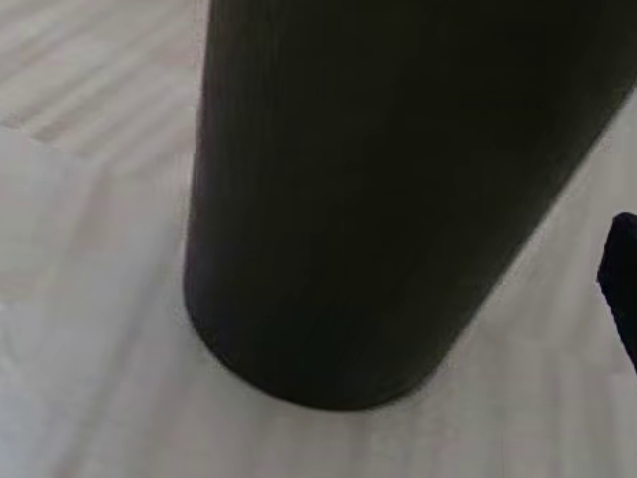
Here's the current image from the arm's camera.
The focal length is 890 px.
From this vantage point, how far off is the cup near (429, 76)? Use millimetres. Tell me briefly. I'd say 135 mm.
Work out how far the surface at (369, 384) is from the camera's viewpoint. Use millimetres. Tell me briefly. Approximately 194 mm.
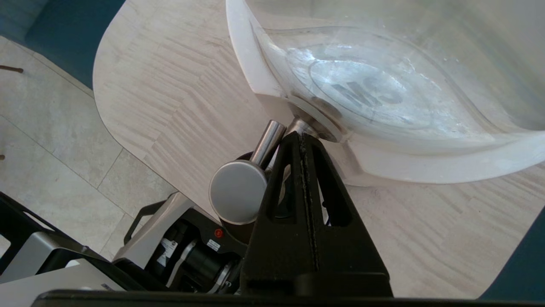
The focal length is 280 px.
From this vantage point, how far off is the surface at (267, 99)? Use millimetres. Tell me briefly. I'd say 140 mm.
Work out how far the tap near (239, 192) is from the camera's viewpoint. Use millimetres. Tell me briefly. Approximately 126 mm.
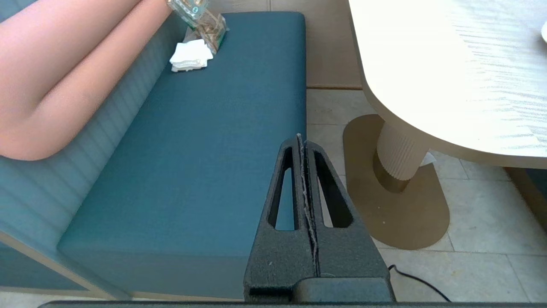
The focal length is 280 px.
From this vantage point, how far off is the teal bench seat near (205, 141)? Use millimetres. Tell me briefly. I'd say 768 mm.
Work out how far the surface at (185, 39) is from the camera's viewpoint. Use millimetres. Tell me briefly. Approximately 1091 mm.
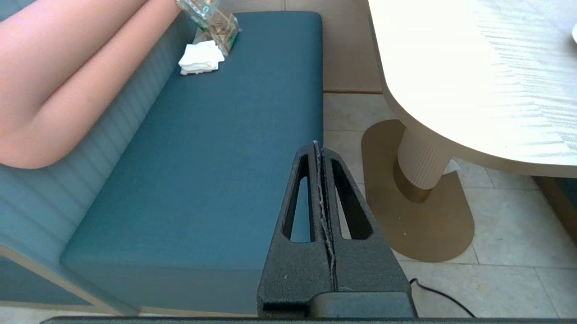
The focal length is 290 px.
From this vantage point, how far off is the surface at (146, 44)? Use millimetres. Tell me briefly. I'd say 792 mm.
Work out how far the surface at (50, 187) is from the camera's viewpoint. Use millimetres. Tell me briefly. Approximately 573 mm.
